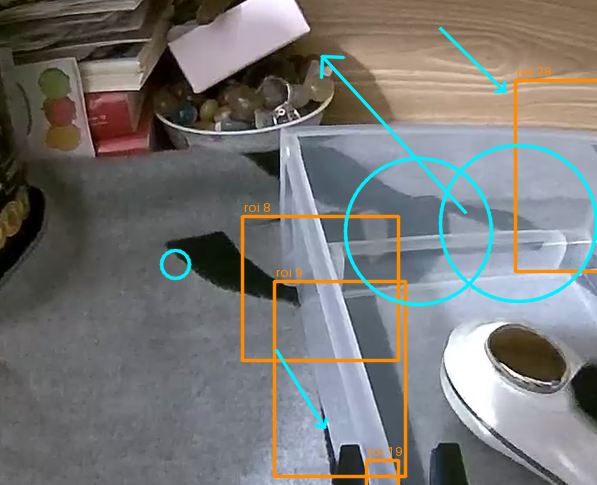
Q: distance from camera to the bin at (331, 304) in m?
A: 0.137
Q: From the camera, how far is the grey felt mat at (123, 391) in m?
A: 0.202
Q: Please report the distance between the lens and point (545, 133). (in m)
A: 0.217
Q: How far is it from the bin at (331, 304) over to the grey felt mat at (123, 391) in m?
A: 0.111
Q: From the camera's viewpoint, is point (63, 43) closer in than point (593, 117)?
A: Yep.
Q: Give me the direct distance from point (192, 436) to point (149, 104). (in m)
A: 0.188
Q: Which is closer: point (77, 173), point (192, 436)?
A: point (192, 436)
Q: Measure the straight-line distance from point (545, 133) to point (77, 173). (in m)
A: 0.229
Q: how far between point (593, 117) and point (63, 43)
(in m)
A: 0.414
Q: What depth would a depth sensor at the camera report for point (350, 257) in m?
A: 0.238
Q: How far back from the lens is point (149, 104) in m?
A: 0.292
